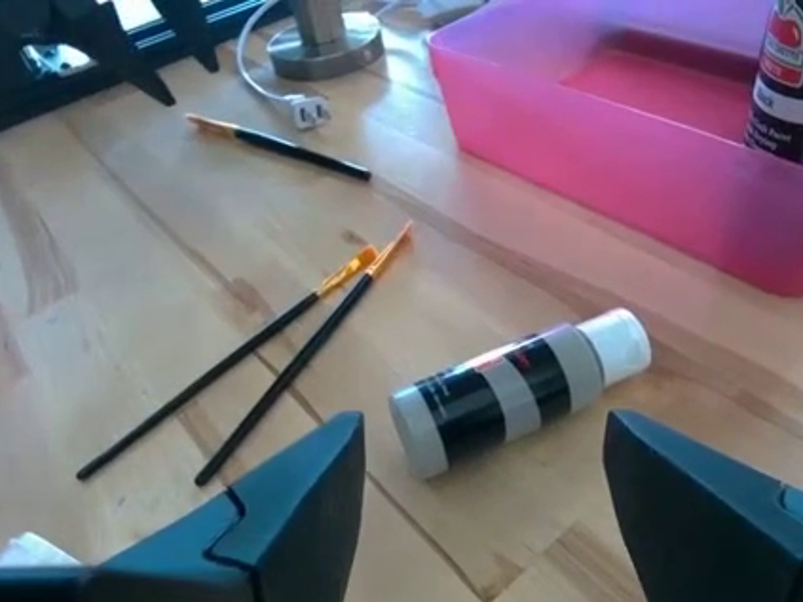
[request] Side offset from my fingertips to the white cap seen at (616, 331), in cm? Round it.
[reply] Right: 6 cm
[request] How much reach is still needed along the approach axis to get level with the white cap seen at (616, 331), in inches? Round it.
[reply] 5 in
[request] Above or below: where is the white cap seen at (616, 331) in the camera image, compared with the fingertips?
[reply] Above
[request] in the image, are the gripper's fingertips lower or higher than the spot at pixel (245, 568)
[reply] Higher
